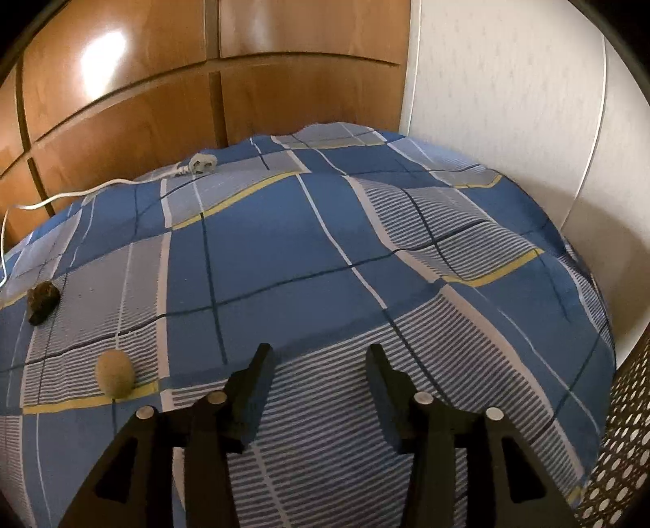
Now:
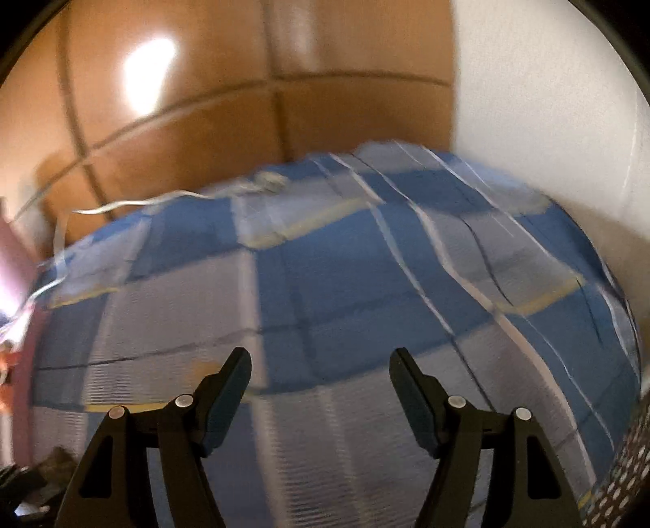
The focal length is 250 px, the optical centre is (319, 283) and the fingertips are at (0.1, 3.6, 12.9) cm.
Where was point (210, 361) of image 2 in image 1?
[120, 351]
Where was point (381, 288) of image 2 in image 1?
[306, 263]
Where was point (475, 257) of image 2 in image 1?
[417, 229]
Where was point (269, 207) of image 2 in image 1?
[194, 186]
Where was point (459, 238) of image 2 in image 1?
[399, 210]
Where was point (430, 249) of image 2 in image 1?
[363, 221]
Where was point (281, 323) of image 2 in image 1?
[193, 305]
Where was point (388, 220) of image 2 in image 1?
[316, 190]
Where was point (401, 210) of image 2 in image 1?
[333, 181]
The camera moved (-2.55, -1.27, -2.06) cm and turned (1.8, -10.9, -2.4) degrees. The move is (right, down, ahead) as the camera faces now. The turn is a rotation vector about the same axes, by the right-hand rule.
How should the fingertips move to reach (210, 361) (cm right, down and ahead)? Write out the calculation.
In image 1: (120, 351)
Lens distortion: too large to triangulate
Estimated depth: about 15.9 cm
Right of the camera: about -7.8 cm
Down from the camera: about 5.5 cm
Offset = (right, down, depth) - fingertips = (-7.8, 5.5, 15.9) - (0.1, 3.6, 12.9) = (-7.9, 1.9, 3.0) cm
Between the fingers? no
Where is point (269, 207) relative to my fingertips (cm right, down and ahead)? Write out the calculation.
In image 1: (194, 186)
Lens distortion: too large to triangulate
Estimated depth: about 26.1 cm
Right of the camera: about -5.6 cm
Down from the camera: about -8.3 cm
Offset = (right, down, depth) - fingertips = (-5.6, -8.3, 26.1) - (0.1, 3.6, 12.9) = (-5.7, -11.9, 13.2) cm
Between the fingers? no
